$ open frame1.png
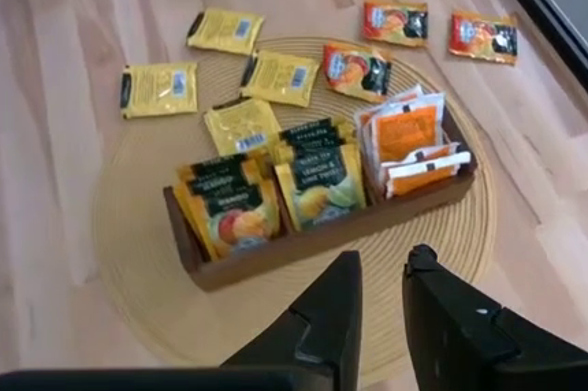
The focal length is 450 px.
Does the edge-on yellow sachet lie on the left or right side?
left

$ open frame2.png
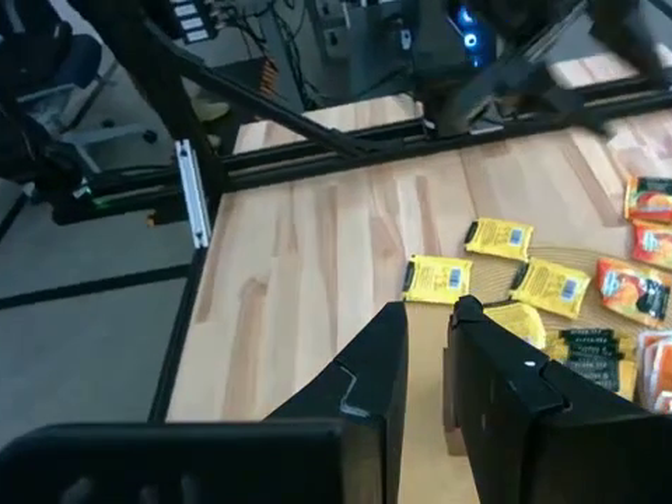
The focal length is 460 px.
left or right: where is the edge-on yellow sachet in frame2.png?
right

